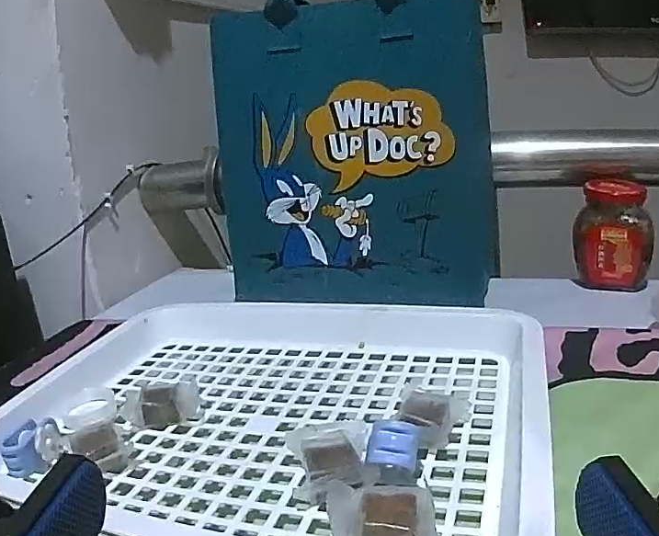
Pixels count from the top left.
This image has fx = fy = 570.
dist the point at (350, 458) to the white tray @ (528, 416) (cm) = 9.0
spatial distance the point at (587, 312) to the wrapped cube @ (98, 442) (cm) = 40.5
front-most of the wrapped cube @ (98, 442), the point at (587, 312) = wrapped cube @ (98, 442)
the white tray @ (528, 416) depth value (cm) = 26.0
